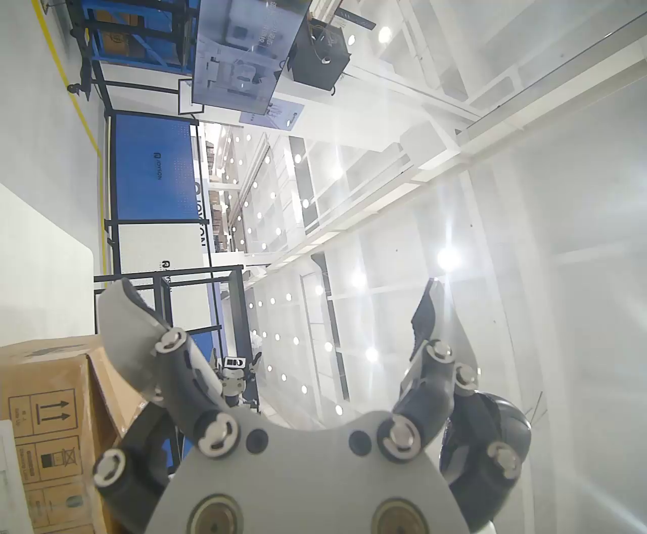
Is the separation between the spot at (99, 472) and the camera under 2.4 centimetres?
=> nope
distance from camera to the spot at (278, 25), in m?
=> approximately 1.911 metres
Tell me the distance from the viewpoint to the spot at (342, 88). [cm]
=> approximately 357.9 centimetres
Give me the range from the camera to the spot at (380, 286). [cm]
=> approximately 514.1 centimetres
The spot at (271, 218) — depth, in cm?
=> approximately 632.3 centimetres
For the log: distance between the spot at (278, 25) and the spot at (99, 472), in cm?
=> approximately 282.2 centimetres
